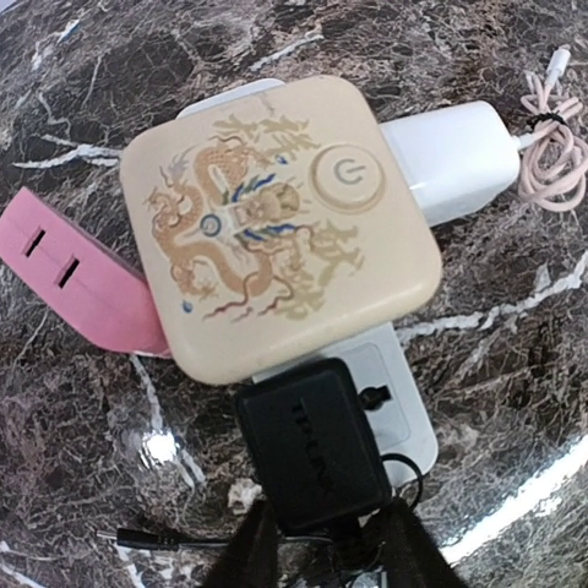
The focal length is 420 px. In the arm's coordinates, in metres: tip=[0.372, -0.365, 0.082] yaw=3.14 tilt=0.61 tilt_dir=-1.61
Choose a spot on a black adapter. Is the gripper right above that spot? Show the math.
Black adapter: at (304, 423)
Going straight down, the gripper lands at: (335, 518)
Gap right in the picture ≈ -0.007 m
Gap up in the picture ≈ 0.025 m
Picture right, in the arm's axes = (cos(yaw), sin(yaw)) = (cos(3.14), sin(3.14)) = (-1.000, 0.002)
Picture up, in the arm's axes = (-sin(yaw), cos(yaw)) = (-0.002, -1.000)
Move = gap right × picture right + gap up × picture up = -0.007 × (-1.000, 0.002) + 0.025 × (-0.002, -1.000) = (0.007, -0.025) m
New position = tip + move = (0.372, -0.365) + (0.007, -0.025) = (0.379, -0.390) m
Distance to move = √(0.007² + (-0.025)²) = 0.026 m
Lined up (within 0.02 m)? 0.026 ≥ 0.02, so no
